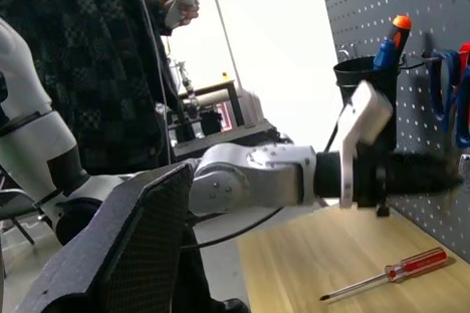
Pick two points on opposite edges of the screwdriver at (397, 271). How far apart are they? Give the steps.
Real span ~ 18.0 cm
Edges: (321, 300), (446, 254)
Span in pixels = sqrt((446 - 321)**2 + (300 - 254)**2) = 133 px
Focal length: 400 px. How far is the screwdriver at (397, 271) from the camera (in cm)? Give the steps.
Distance from the camera = focal length * real span / span in pixels = 400 * 18.0 / 133 = 54.1 cm
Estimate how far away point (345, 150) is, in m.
0.37
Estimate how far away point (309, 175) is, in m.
0.38
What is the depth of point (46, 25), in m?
0.81
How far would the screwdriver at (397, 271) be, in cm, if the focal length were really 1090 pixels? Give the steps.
Distance from the camera = focal length * real span / span in pixels = 1090 * 18.0 / 133 = 147.5 cm
